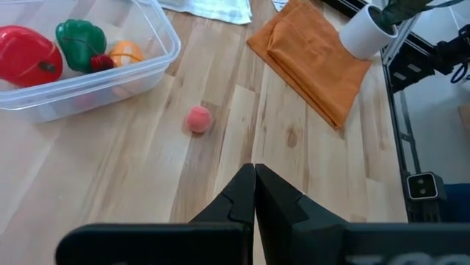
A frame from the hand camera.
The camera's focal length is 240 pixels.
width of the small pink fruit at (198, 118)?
about 3.1 cm
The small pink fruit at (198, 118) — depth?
about 29.5 cm
